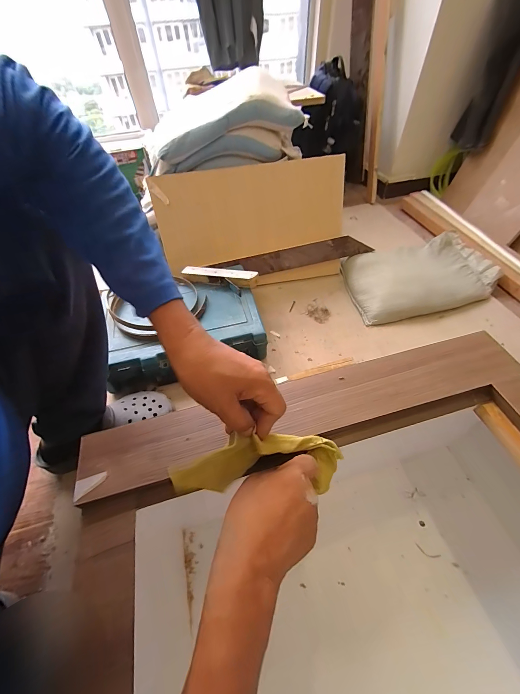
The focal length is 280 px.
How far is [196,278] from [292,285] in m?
0.317

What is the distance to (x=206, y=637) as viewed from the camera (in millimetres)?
210

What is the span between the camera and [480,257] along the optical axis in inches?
35.07

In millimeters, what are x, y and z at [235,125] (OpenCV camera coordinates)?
(-62, -558, 712)

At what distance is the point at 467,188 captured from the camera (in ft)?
3.700

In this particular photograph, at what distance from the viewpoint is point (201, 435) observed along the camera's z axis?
371 mm

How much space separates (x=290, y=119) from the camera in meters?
0.727

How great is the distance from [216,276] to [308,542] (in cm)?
64.9

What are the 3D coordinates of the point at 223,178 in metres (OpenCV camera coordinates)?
(-0.102, -0.465, 0.781)

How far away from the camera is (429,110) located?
1200 mm

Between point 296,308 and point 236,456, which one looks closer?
point 236,456

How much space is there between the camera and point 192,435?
1.216ft

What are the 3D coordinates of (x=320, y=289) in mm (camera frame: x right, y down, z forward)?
(192, -183, 901)

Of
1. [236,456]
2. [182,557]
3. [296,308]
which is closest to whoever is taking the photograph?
[236,456]

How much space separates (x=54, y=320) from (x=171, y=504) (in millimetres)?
382

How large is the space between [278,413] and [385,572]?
39.0cm

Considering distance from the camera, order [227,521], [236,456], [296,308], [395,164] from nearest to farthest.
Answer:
[227,521]
[236,456]
[296,308]
[395,164]

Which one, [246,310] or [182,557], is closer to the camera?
[182,557]

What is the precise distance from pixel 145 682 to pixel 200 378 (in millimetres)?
422

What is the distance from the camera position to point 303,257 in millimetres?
901

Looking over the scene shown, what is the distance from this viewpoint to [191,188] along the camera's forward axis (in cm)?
78.0

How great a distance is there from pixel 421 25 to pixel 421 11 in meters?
0.035

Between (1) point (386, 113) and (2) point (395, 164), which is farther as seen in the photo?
(2) point (395, 164)
